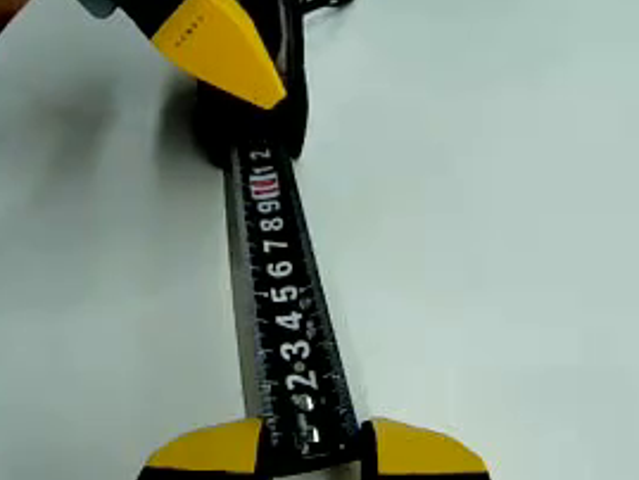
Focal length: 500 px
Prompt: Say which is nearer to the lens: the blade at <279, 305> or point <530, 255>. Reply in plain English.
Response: Between the blade at <279, 305> and point <530, 255>, the lens is nearest to the blade at <279, 305>.

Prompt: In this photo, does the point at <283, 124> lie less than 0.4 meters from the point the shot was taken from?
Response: yes

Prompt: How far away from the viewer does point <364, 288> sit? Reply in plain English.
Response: The depth of point <364, 288> is 0.163 meters.

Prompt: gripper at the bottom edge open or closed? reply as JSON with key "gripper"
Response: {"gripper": "closed around an object"}

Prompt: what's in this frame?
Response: A black tape measure with white numbers is pulled out over a pale surface, with yellow gripper tips at its near end and another yellow tip by its body at the top.

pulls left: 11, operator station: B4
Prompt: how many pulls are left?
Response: There are 11 pulls left.

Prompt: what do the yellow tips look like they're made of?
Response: They look like plastic or rubber.

